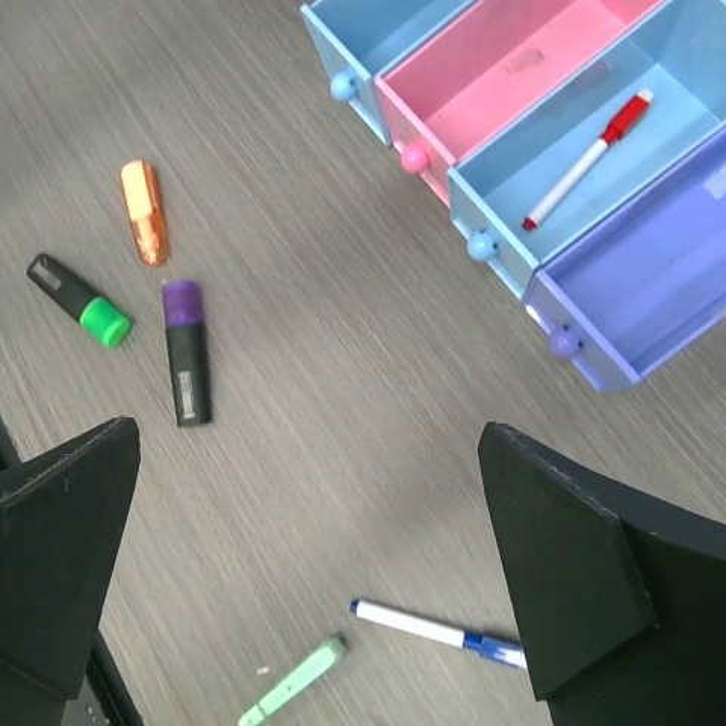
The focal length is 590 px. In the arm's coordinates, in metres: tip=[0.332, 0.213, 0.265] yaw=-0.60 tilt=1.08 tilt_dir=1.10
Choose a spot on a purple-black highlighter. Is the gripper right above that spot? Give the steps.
Purple-black highlighter: pixel (185, 325)
Going straight down, the gripper lands at: (402, 460)
Gap right in the picture ≈ -0.151 m
Gap up in the picture ≈ 0.094 m
Picture right, in the arm's axes = (cos(yaw), sin(yaw)) = (cos(-0.60), sin(-0.60)) = (0.825, -0.565)
Picture up, in the arm's axes = (-sin(yaw), cos(yaw)) = (0.565, 0.825)
Move = gap right × picture right + gap up × picture up = -0.151 × (0.825, -0.565) + 0.094 × (0.565, 0.825) = (-0.071, 0.163) m
New position = tip + move = (0.332, 0.213) + (-0.071, 0.163) = (0.261, 0.376) m
Length of the move = √((-0.071)² + 0.163²) = 0.178 m
Lined up (within 0.02 m)? 0.178 ≥ 0.02, so no
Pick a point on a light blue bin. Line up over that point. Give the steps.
Light blue bin: pixel (705, 61)
Going straight down, the gripper lands at: (402, 460)
Gap right in the picture ≈ 0.186 m
Gap up in the picture ≈ 0.228 m
Picture right, in the arm's axes = (cos(yaw), sin(yaw)) = (cos(-0.60), sin(-0.60)) = (0.825, -0.565)
Picture up, in the arm's axes = (-sin(yaw), cos(yaw)) = (0.565, 0.825)
Move = gap right × picture right + gap up × picture up = 0.186 × (0.825, -0.565) + 0.228 × (0.565, 0.825) = (0.282, 0.083) m
New position = tip + move = (0.332, 0.213) + (0.282, 0.083) = (0.614, 0.296) m
Length of the move = √(0.282² + 0.083²) = 0.294 m
Lined up already (within 0.02 m)? 0.294 ≥ 0.02, so no
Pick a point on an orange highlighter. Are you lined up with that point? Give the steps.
Orange highlighter: pixel (138, 177)
Going straight down, the gripper lands at: (402, 460)
Gap right in the picture ≈ -0.196 m
Gap up in the picture ≈ 0.215 m
Picture right, in the arm's axes = (cos(yaw), sin(yaw)) = (cos(-0.60), sin(-0.60)) = (0.825, -0.565)
Picture up, in the arm's axes = (-sin(yaw), cos(yaw)) = (0.565, 0.825)
Move = gap right × picture right + gap up × picture up = -0.196 × (0.825, -0.565) + 0.215 × (0.565, 0.825) = (-0.040, 0.288) m
New position = tip + move = (0.332, 0.213) + (-0.040, 0.288) = (0.292, 0.501) m
Length of the move = √((-0.040)² + 0.288²) = 0.291 m
Lined up (within 0.02 m)? 0.291 ≥ 0.02, so no
